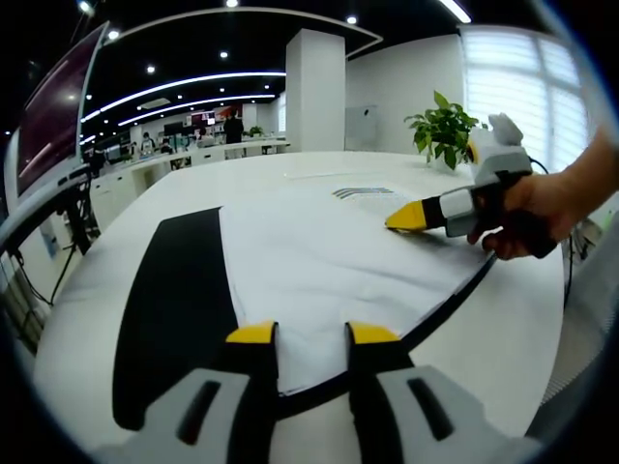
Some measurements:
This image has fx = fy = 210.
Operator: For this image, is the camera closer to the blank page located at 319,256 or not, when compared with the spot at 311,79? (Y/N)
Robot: Y
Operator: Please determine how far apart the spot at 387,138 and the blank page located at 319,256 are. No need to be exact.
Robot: About 3.3 metres, straight-line.
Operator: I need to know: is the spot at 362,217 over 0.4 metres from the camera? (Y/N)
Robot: N
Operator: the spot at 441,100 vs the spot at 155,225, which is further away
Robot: The spot at 441,100 is farther.
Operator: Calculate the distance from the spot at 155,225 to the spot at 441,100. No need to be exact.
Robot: It's about 1.1 metres.
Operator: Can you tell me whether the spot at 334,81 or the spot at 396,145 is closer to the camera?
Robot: It looks like the spot at 334,81 is nearer.
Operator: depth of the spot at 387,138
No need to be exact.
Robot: Maybe 2.9 metres.
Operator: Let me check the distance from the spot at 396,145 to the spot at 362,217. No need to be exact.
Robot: Just about 3.1 metres.
